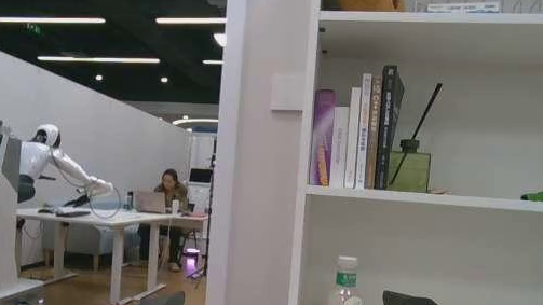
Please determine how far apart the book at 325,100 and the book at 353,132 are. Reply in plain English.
In the real scene, the book at 325,100 and the book at 353,132 are separated by 8.9 centimeters, point to point.
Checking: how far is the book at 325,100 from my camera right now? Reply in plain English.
The range from the camera to the book at 325,100 is 89.0 centimeters.
